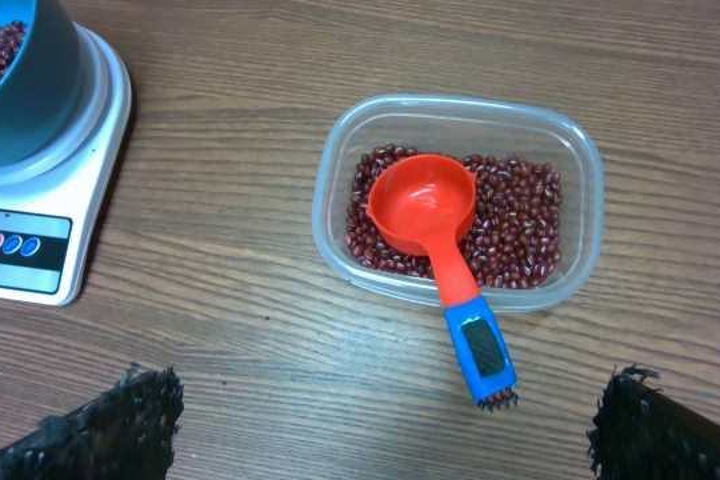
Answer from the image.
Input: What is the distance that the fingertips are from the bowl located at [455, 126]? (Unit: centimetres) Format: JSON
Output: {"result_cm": 20.7}
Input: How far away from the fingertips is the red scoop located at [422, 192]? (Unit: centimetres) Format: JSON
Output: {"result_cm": 20.0}
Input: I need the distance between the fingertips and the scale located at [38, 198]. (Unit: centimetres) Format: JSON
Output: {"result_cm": 34.6}
